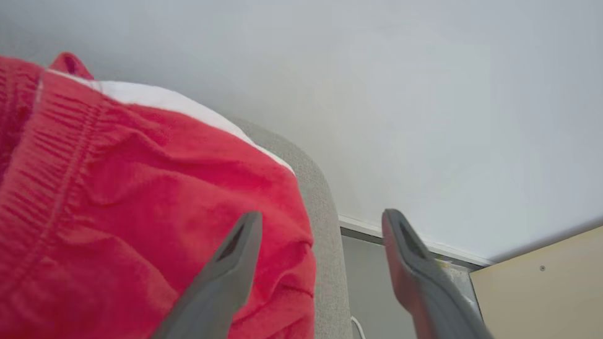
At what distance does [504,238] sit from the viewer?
64.7cm

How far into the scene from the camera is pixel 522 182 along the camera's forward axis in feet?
1.677

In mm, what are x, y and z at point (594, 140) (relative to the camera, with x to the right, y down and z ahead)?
(462, -51, 436)

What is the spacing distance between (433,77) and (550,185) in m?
0.350

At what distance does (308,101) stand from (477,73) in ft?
0.708

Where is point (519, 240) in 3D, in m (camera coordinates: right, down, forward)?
(0.512, 0.163, 0.649)

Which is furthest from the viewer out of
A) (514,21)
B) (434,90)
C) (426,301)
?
(434,90)

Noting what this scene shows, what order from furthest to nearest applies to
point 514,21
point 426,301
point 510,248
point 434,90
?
point 510,248 > point 434,90 > point 514,21 > point 426,301

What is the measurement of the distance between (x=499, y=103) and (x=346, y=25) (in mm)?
238

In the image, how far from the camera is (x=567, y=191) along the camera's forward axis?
525mm

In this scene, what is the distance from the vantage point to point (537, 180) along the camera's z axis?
1.658ft

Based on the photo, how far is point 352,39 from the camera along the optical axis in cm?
35.9

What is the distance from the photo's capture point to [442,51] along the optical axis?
0.362 meters

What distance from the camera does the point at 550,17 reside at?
325mm

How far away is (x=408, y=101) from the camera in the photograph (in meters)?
0.411

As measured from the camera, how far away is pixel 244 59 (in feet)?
1.249

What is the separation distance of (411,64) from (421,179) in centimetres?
21.4

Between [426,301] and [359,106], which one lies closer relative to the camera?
[426,301]

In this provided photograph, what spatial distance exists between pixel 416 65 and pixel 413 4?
2.70 inches

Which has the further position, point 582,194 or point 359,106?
point 582,194

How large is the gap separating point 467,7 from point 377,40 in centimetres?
9.8

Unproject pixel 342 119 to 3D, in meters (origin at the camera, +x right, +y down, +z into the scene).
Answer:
(0.057, -0.069, 0.435)

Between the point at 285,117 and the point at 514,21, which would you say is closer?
the point at 514,21
